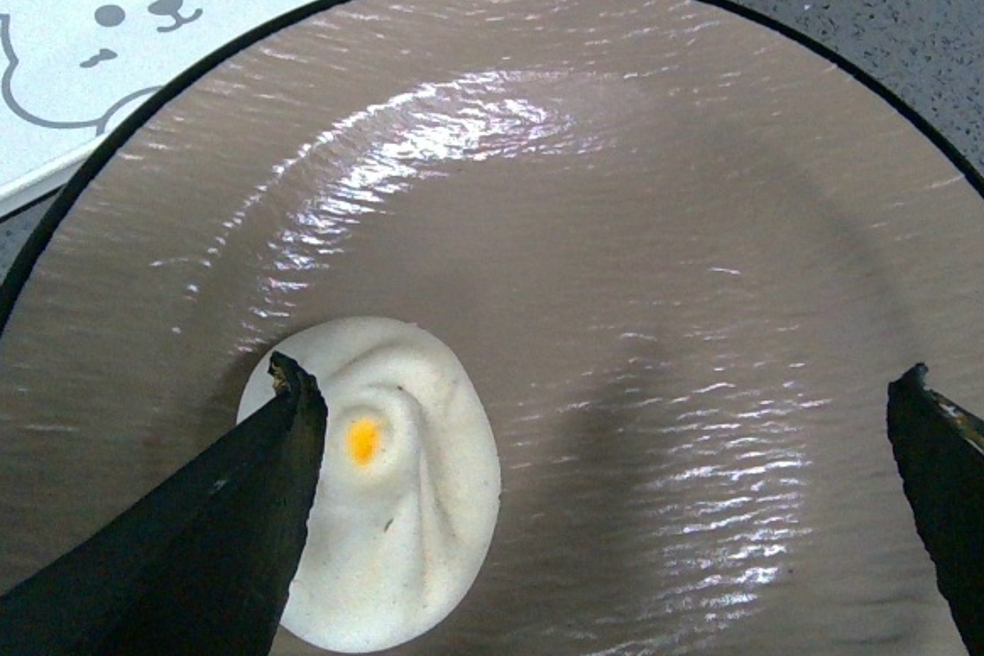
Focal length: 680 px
**Moving the cream-white pleated bun @ (x=408, y=491) toward the plate @ (x=682, y=237): is that a move to the left or to the right in this view? Answer in JSON.**
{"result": "right"}

**Based on this camera view, which vertical direction (up or down) moves the gripper toward the cream-white pleated bun @ (x=408, y=491)? Answer in JSON.**
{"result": "down"}

**Would the gripper fingertips overshoot the plate @ (x=682, y=237) given a forward move of 200 millimeters? Answer in JSON.**
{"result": true}

**Depth from the camera, the plate @ (x=682, y=237) as reference: is the cream-white pleated bun @ (x=408, y=491) farther or closer? Answer in JSON.**
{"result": "closer"}

**Picture-wise, does getting the plate @ (x=682, y=237) to the cream-white pleated bun @ (x=408, y=491) require moving it down or up? Answer in JSON.**
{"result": "down"}

